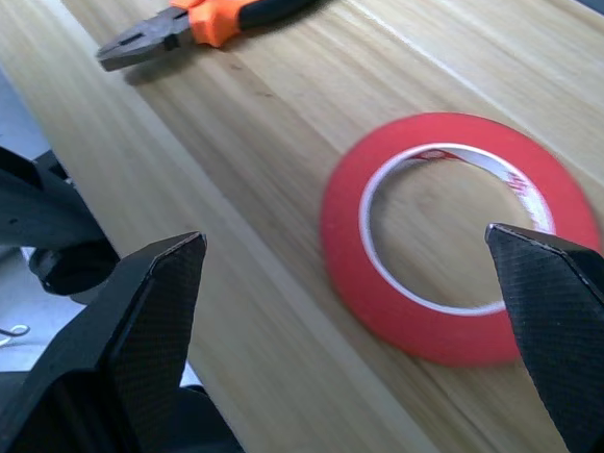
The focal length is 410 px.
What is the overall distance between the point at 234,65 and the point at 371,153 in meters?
0.10

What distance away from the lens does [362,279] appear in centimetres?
17.0

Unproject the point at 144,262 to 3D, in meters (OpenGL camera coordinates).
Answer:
(-0.029, -0.007, -0.077)

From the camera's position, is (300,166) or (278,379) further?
(300,166)

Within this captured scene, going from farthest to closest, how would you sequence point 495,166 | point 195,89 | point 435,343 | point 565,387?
point 195,89, point 495,166, point 435,343, point 565,387

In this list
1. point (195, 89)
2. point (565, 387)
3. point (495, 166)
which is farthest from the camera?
point (195, 89)

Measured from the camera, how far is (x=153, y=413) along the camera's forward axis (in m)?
0.07

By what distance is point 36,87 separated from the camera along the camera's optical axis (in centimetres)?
24.4

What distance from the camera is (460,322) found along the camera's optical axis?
6.17 inches

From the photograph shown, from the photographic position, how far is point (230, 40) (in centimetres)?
24.5

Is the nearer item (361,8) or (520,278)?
(520,278)

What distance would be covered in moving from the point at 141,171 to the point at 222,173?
1.71 inches

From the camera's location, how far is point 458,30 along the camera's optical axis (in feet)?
0.78

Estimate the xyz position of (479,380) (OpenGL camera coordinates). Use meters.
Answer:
(0.066, -0.058, -0.151)

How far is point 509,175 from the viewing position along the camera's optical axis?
186 millimetres

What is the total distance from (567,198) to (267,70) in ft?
0.55

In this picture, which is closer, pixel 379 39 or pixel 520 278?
pixel 520 278

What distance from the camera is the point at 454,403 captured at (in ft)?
0.49

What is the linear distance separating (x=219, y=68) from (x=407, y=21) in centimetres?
11.8

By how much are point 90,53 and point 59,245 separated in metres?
0.27

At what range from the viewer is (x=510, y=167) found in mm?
185

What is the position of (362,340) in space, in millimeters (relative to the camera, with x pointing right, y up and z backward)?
(24, -45, -163)

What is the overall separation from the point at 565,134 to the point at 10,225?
1.481 ft
